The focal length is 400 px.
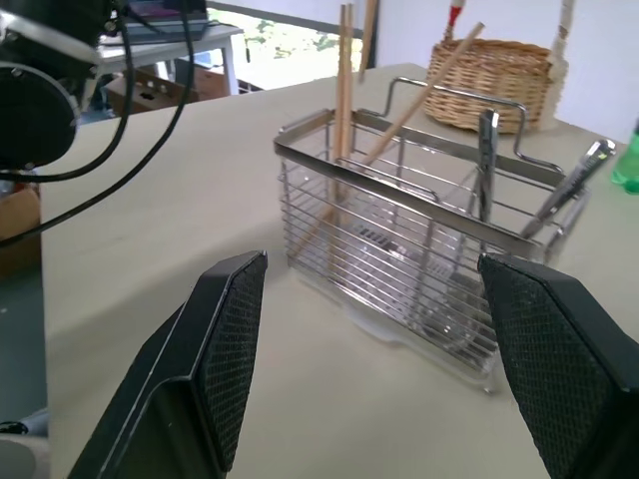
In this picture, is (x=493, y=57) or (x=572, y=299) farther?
(x=493, y=57)

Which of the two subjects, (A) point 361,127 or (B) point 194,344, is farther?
(A) point 361,127

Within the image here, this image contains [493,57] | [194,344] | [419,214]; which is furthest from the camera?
[493,57]

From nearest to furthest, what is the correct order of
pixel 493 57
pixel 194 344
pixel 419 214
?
pixel 194 344, pixel 419 214, pixel 493 57

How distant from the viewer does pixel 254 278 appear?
3.53 inches

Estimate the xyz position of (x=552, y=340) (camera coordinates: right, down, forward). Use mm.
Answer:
(42, 18, 69)

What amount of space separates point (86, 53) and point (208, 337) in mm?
279

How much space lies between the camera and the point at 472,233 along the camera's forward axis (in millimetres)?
209

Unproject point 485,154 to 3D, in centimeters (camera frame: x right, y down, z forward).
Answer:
(11.2, -5.6, 25.7)

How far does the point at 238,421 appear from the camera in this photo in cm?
7.4

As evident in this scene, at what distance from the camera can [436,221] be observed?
218 mm

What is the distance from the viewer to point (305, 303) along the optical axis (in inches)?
13.48

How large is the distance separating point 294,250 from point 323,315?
0.222 ft

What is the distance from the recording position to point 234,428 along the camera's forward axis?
0.071 metres

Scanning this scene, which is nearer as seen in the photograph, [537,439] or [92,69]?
[537,439]

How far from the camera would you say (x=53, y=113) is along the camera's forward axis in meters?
0.246

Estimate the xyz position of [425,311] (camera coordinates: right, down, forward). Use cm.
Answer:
(8.5, 5.6, 30.2)

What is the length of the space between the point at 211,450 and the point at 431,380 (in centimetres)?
25.3

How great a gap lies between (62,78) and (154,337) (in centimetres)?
27.1

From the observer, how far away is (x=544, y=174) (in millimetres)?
241

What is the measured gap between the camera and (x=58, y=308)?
347 mm

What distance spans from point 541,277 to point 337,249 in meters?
0.259

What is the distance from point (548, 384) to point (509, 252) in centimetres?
14.8
